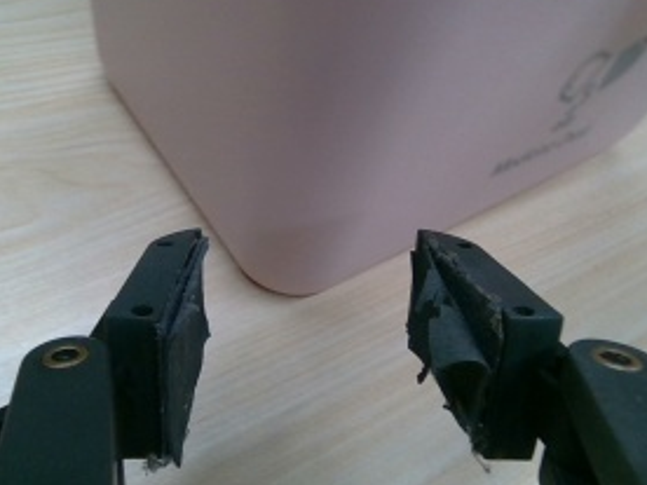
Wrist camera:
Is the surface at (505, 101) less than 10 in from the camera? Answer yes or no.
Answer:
yes
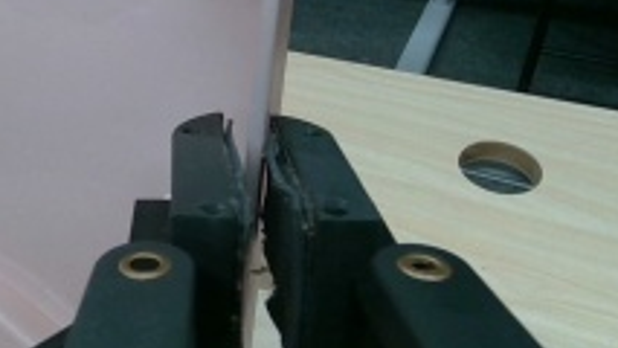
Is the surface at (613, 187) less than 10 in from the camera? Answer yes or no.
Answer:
no
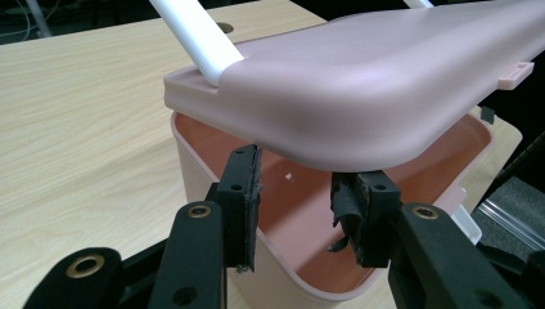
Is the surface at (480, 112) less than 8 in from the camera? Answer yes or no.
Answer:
no
